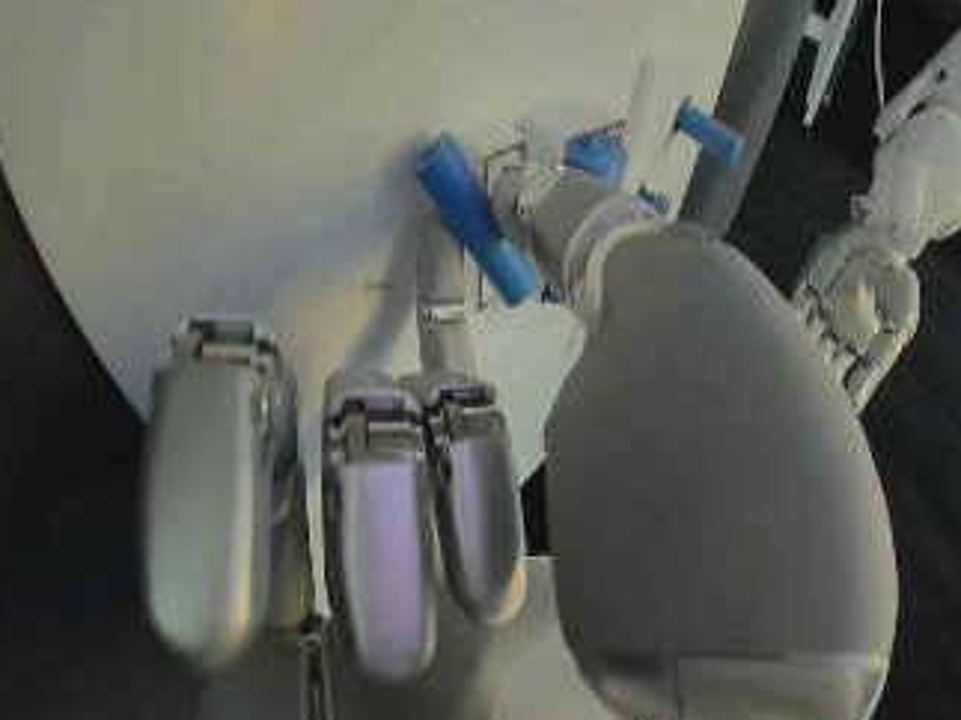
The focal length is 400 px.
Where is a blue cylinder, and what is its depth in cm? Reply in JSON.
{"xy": [444, 171], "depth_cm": 11.3}
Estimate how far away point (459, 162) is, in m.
0.12
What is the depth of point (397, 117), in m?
0.10
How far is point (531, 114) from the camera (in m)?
0.14
